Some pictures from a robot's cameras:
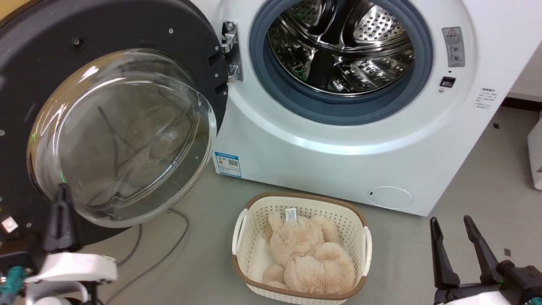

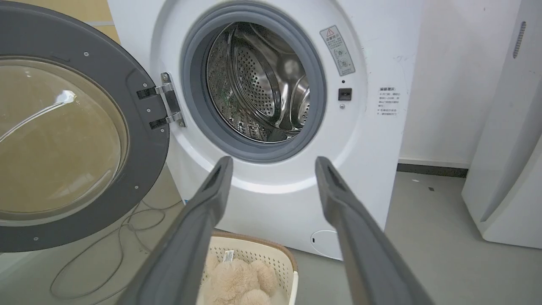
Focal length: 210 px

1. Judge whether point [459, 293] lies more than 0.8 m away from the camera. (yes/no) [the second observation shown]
no
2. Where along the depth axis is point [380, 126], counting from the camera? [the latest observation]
0.354 m
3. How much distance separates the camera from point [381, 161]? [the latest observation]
0.384 m
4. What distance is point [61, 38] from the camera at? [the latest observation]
0.347 m
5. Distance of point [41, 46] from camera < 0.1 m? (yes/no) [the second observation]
no
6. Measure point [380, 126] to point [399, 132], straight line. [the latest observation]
0.032 m
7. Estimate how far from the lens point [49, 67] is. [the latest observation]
0.343 m
